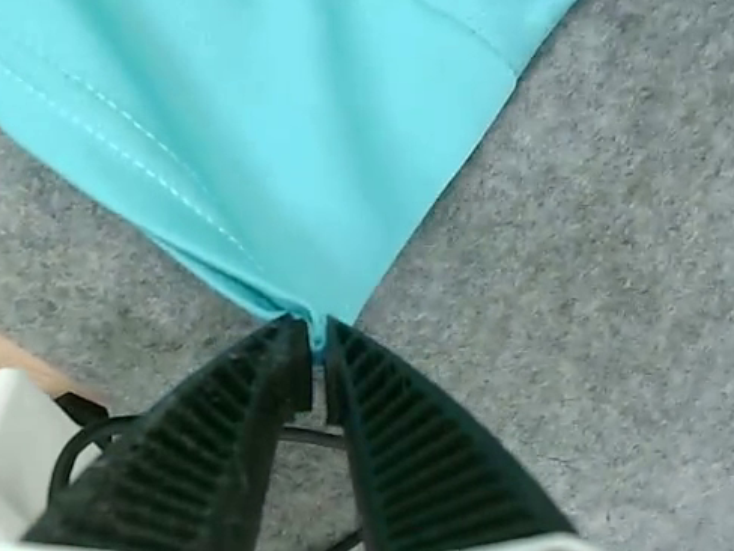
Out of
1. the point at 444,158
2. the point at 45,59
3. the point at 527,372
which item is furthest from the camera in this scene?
the point at 527,372

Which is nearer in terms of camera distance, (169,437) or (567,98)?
(169,437)

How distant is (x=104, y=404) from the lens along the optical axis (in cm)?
19.0

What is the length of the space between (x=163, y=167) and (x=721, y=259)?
0.183 meters

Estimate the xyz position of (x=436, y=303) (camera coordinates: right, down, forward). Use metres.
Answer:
(0.021, 0.009, 0.211)

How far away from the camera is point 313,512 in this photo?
8.89 inches

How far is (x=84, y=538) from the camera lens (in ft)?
0.267

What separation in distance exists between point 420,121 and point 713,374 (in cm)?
14.8

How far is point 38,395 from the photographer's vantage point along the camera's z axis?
6.04 inches

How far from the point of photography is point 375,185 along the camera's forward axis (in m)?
0.190

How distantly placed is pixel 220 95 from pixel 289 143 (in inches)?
0.85

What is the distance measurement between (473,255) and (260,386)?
111mm

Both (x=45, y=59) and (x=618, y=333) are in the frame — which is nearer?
(x=45, y=59)

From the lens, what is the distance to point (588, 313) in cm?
22.9

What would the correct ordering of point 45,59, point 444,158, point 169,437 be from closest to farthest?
point 169,437 < point 45,59 < point 444,158

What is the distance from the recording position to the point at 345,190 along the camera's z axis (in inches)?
7.38

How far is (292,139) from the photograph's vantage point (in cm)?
18.0

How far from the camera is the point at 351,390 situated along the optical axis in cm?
11.3

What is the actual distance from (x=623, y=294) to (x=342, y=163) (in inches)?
4.23

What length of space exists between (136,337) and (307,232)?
0.056m

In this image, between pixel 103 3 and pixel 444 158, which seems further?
pixel 444 158

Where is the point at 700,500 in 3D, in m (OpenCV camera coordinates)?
(0.129, 0.087, 0.274)

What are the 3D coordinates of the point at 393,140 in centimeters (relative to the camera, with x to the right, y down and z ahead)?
(0.7, -3.7, 18.8)
